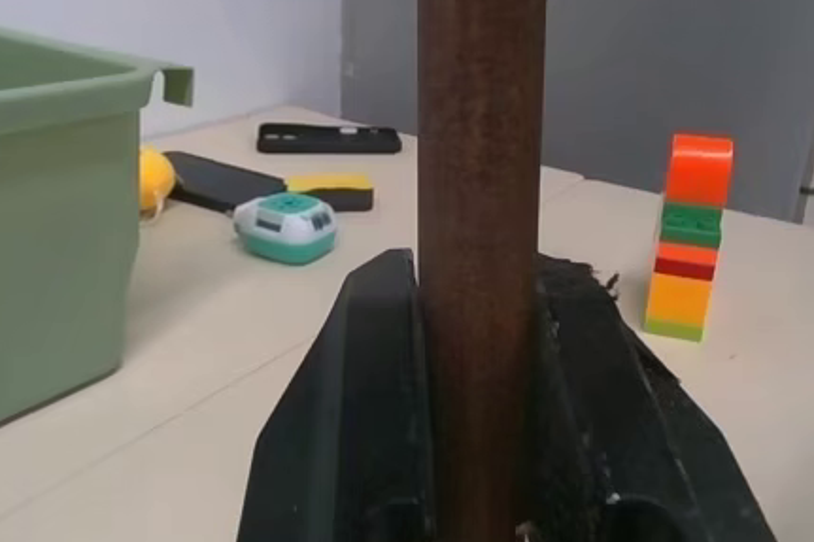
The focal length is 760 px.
[request] Give me the width of the rounded orange block located at (703, 159), please. Answer in a sentence.
[reply] The breadth of the rounded orange block located at (703, 159) is about 3.0 cm.
[request] The rounded orange block located at (703, 159) is how far from the camera? Answer in a sentence.
[reply] The rounded orange block located at (703, 159) is at a depth of 39.2 cm.
